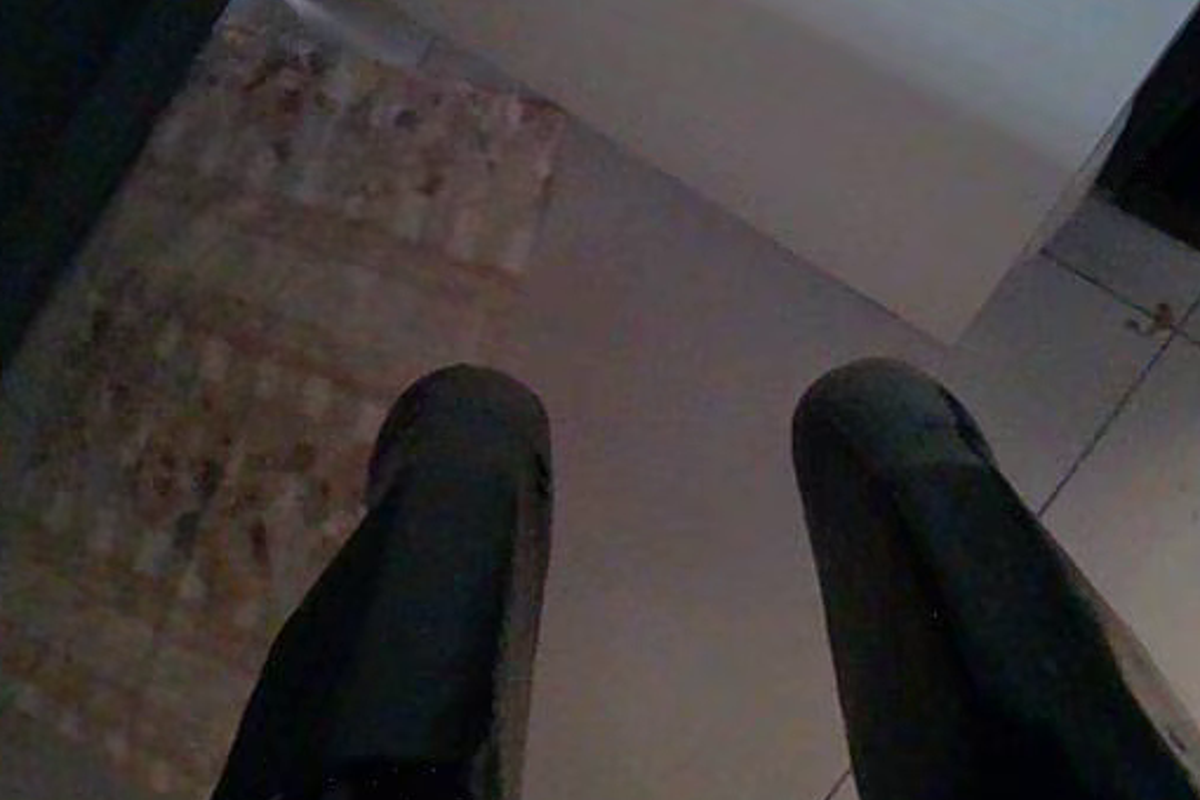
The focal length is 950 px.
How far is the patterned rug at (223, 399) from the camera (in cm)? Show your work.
Real size ≈ 62.1 cm
Edges: (31, 713), (421, 78)
Apparent size = √((421 - 31)² + (713 - 78)²) = 745 px
Distance from the camera = focal length · real size / apparent size = 950 · 62.1 / 745 = 79.2 cm
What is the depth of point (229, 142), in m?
0.803
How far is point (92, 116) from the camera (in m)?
0.798
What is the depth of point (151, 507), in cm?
77.7
